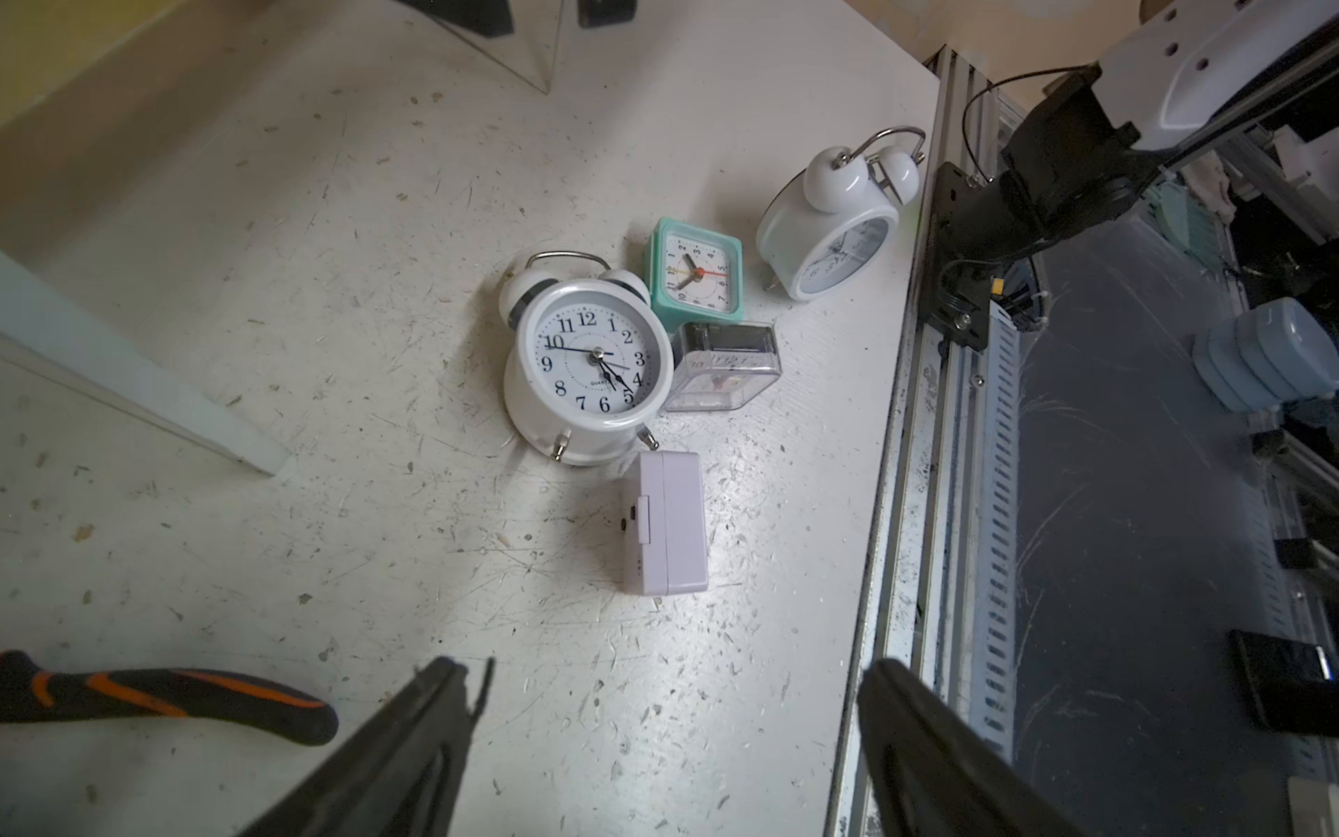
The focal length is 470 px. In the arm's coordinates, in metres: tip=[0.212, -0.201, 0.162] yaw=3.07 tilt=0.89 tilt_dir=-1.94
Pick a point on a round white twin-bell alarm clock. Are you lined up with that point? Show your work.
Round white twin-bell alarm clock: at (588, 379)
Where the gripper would land, going straight down: (561, 639)
Offset right in the picture ≈ -0.002 m
Offset up in the picture ≈ 0.114 m
Picture right, in the arm's axes = (cos(yaw), sin(yaw)) = (cos(3.07), sin(3.07)) = (-0.997, 0.072)
Picture up, in the arm's axes = (-sin(yaw), cos(yaw)) = (-0.072, -0.997)
Move = offset right × picture right + offset up × picture up = -0.002 × (-0.997, 0.072) + 0.114 × (-0.072, -0.997) = (-0.006, -0.114) m
New position = tip + move = (0.212, -0.201) + (-0.006, -0.114) = (0.206, -0.315) m
Length of the move = √((-0.006)² + (-0.114)²) = 0.114 m
Lined up (within 0.02 m)? 0.114 ≥ 0.02, so no
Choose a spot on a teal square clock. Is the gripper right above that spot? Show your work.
Teal square clock: at (694, 263)
Where the gripper would land, going straight down: (561, 639)
Offset right in the picture ≈ 0.063 m
Offset up in the picture ≈ 0.206 m
Picture right, in the arm's axes = (cos(yaw), sin(yaw)) = (cos(3.07), sin(3.07)) = (-0.997, 0.072)
Picture up, in the arm's axes = (-sin(yaw), cos(yaw)) = (-0.072, -0.997)
Move = offset right × picture right + offset up × picture up = 0.063 × (-0.997, 0.072) + 0.206 × (-0.072, -0.997) = (-0.078, -0.201) m
New position = tip + move = (0.212, -0.201) + (-0.078, -0.201) = (0.134, -0.402) m
Length of the move = √((-0.078)² + (-0.201)²) = 0.216 m
Lined up (within 0.02 m)? 0.216 ≥ 0.02, so no
